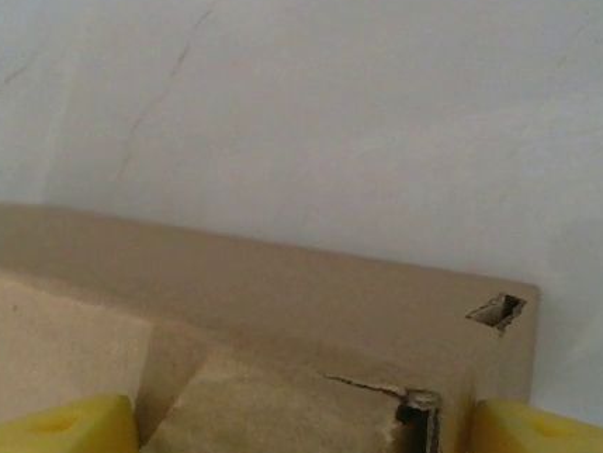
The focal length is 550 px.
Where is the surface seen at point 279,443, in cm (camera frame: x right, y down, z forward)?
(-0.3, 3.3, 8.5)

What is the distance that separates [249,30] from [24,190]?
0.177 metres

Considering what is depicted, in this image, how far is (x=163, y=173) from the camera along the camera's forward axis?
0.951 feet

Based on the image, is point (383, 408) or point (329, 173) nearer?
point (383, 408)

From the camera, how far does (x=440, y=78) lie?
0.226 meters

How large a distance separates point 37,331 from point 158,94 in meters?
0.206

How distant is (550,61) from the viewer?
0.208m

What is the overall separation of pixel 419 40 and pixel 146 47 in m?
0.151

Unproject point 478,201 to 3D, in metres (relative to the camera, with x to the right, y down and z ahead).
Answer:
(0.070, -0.010, 0.218)

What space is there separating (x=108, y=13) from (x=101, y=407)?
28.5 centimetres

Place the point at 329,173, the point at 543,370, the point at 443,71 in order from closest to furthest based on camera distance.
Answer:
the point at 543,370
the point at 443,71
the point at 329,173

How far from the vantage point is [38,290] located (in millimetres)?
114

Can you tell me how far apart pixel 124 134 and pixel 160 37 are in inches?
2.21

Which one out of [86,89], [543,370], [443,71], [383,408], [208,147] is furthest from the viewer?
[86,89]

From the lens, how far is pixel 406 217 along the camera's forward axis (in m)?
0.230

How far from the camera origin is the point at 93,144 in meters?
0.315

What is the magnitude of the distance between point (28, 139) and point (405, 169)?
24.1 centimetres

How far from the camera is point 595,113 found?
0.658ft

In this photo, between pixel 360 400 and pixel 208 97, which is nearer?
pixel 360 400

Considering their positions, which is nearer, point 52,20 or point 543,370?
point 543,370

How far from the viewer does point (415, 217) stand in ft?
0.751

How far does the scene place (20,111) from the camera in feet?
1.131

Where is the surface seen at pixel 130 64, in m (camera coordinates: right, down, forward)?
(-0.095, -0.090, 0.304)
